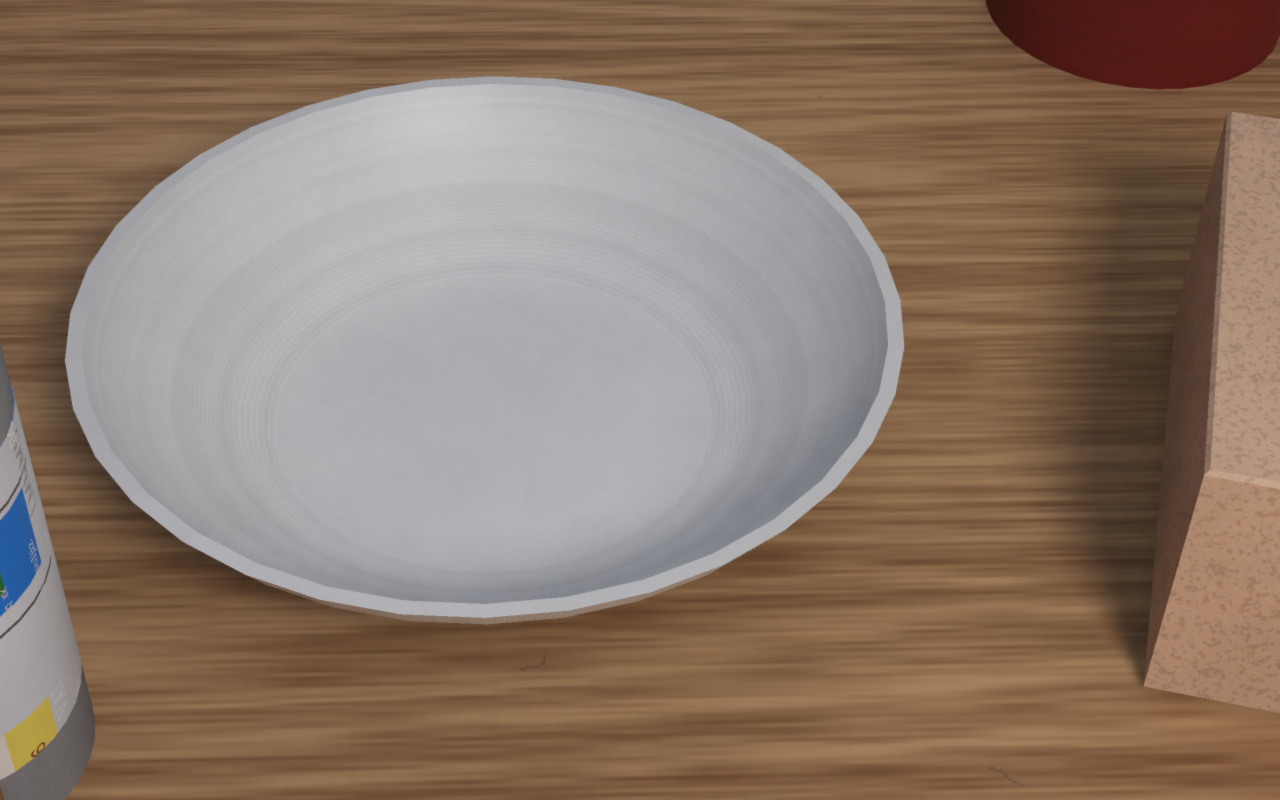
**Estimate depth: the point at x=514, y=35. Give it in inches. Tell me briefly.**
Its depth is about 20.3 inches.

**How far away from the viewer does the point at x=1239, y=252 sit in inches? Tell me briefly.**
Its depth is about 14.5 inches.

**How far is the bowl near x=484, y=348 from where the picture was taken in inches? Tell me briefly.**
Roughly 16.6 inches.

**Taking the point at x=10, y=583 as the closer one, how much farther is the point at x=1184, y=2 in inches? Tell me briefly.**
About 7.2 inches.

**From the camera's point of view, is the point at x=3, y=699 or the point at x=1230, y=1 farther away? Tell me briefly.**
It would be the point at x=1230, y=1.

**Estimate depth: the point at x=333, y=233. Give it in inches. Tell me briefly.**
17.1 inches from the camera.

